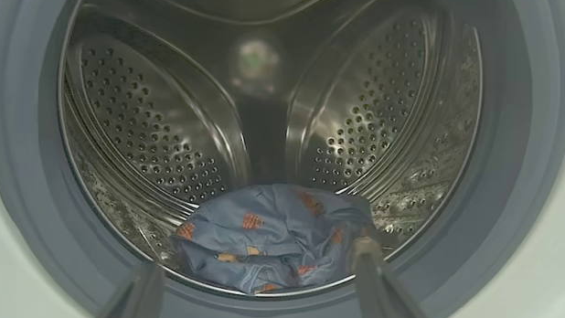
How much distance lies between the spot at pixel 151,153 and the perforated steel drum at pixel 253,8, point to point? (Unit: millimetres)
roughly 229 millimetres
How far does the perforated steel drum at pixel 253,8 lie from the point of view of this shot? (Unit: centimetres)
roughly 55.7 centimetres
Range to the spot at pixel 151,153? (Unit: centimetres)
roughly 60.7 centimetres
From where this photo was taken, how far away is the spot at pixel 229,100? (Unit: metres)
roughly 0.592 metres
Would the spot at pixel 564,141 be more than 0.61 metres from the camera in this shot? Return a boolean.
false
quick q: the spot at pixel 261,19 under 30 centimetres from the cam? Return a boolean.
false
